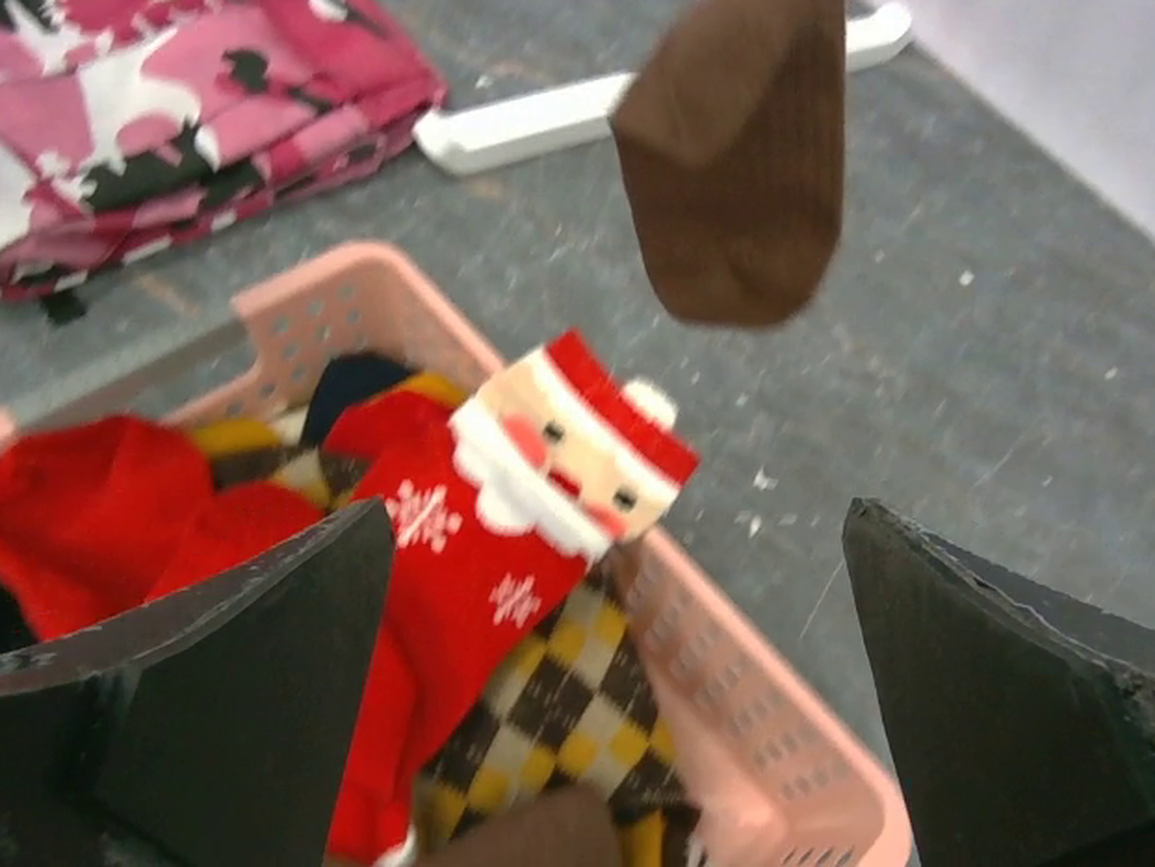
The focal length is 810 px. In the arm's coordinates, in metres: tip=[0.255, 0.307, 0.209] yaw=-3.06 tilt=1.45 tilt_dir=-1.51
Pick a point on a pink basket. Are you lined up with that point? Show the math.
Pink basket: pixel (801, 801)
Going straight down, the gripper lands at: (561, 680)
Gap right in the image ≈ 0.092 m
Gap up in the image ≈ -0.027 m
Image right, in the arm's axes = (cos(yaw), sin(yaw)) = (cos(-3.06), sin(-3.06)) = (-0.997, -0.082)
Image up, in the arm's axes = (-sin(yaw), cos(yaw)) = (0.082, -0.997)
Move = gap right · image right + gap up · image up = 0.092 · (-0.997, -0.082) + (-0.027) · (0.082, -0.997) = (-0.094, 0.019) m
New position = tip + move = (0.255, 0.307) + (-0.094, 0.019) = (0.161, 0.326) m
Length of the move = √((-0.094)² + 0.019²) = 0.096 m
Lined up (within 0.02 m)? 0.096 ≥ 0.02, so no
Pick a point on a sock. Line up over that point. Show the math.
Sock: pixel (725, 123)
Going straight down, the gripper lands at: (561, 680)
Gap right in the image ≈ 0.026 m
Gap up in the image ≈ 0.113 m
Image right, in the arm's axes = (cos(yaw), sin(yaw)) = (cos(-3.06), sin(-3.06)) = (-0.997, -0.082)
Image up, in the arm's axes = (-sin(yaw), cos(yaw)) = (0.082, -0.997)
Move = gap right · image right + gap up · image up = 0.026 · (-0.997, -0.082) + 0.113 · (0.082, -0.997) = (-0.017, -0.115) m
New position = tip + move = (0.255, 0.307) + (-0.017, -0.115) = (0.238, 0.192) m
Length of the move = √((-0.017)² + (-0.115)²) = 0.116 m
Lined up to begin with (within 0.02 m)? 0.116 ≥ 0.02, so no
